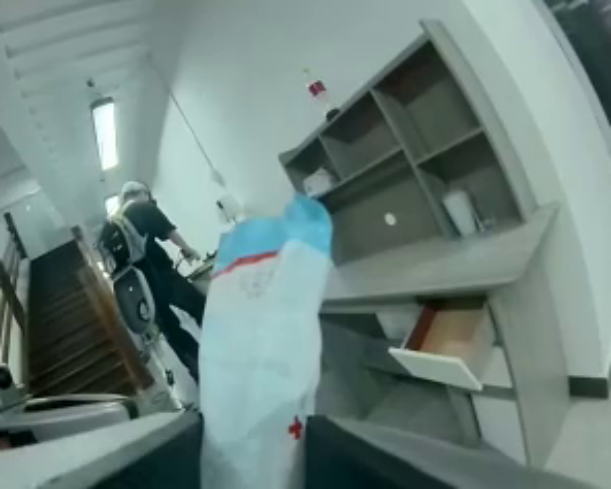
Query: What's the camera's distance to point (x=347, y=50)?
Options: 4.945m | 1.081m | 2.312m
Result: 1.081m
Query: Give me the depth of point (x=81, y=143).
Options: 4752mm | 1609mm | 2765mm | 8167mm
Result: 2765mm
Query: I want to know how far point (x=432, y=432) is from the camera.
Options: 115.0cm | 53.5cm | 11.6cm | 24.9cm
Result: 115.0cm
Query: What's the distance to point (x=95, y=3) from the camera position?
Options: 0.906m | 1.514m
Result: 1.514m
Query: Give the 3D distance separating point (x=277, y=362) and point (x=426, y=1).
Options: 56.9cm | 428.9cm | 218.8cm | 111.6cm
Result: 111.6cm
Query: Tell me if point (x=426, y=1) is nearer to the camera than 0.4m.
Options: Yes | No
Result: No
